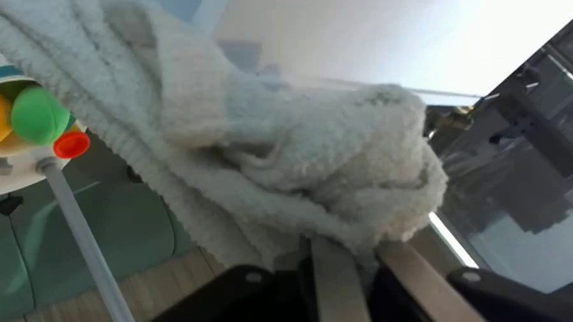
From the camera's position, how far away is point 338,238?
12.9cm

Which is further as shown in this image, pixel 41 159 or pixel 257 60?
pixel 41 159

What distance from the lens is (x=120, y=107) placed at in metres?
0.132

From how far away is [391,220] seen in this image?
0.415 feet

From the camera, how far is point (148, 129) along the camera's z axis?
131mm

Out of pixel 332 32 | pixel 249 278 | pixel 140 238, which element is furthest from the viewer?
pixel 140 238

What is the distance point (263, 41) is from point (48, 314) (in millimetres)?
2585

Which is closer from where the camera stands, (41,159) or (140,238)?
(41,159)

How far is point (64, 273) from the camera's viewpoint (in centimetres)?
222.5

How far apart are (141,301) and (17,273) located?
0.657 m

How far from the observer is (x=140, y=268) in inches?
94.89

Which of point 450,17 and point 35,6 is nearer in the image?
point 35,6

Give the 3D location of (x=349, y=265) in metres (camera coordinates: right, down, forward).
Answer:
(0.016, 0.027, 0.120)

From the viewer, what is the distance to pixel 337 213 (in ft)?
0.425

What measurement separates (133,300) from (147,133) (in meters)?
2.565

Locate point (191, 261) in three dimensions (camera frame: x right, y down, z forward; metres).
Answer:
(-0.567, 0.599, 2.737)

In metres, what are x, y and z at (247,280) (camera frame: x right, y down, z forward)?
(-0.010, 0.029, 0.114)

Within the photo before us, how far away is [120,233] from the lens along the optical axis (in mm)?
2330

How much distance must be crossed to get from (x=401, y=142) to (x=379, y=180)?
12 millimetres

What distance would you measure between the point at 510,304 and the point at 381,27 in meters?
0.107

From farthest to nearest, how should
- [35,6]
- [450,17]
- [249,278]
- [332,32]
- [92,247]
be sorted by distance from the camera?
[92,247]
[450,17]
[332,32]
[35,6]
[249,278]

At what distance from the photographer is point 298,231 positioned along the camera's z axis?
12.9 cm

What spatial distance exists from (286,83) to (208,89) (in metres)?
0.053
